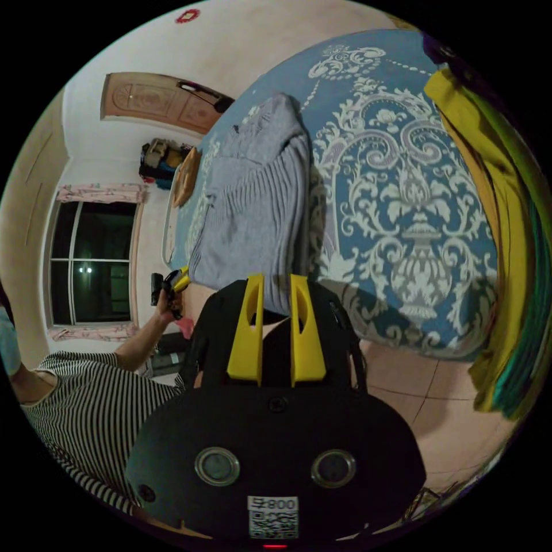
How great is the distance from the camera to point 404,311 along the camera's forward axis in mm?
144

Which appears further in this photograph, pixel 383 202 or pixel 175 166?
pixel 175 166

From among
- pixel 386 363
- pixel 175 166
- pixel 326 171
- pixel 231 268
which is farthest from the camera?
pixel 175 166

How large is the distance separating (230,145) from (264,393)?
717 millimetres

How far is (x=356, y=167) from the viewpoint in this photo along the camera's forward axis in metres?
0.181

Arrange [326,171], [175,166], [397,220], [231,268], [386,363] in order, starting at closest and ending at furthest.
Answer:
[397,220] → [326,171] → [231,268] → [386,363] → [175,166]

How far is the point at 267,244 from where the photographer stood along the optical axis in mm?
270

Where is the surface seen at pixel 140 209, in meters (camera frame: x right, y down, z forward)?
(-2.581, -1.351, 2.185)

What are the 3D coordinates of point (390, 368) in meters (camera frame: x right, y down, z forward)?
(0.496, 0.385, 0.539)

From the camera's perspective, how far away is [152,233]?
2.403 meters

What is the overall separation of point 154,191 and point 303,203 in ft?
11.833

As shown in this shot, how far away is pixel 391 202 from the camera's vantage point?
0.153 m

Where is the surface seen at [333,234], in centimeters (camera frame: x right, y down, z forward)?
(7.8, -6.5, 21.2)

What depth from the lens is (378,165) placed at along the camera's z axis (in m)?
0.158

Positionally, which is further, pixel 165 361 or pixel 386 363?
pixel 165 361

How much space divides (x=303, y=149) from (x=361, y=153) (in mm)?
104

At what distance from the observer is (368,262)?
0.579 feet

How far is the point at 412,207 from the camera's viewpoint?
135 millimetres

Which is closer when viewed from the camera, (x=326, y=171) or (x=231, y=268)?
(x=326, y=171)

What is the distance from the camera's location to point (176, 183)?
3.207 feet

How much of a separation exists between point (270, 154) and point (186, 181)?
2.507ft

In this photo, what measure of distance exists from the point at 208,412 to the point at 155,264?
334.9cm

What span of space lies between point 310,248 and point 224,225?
264 millimetres
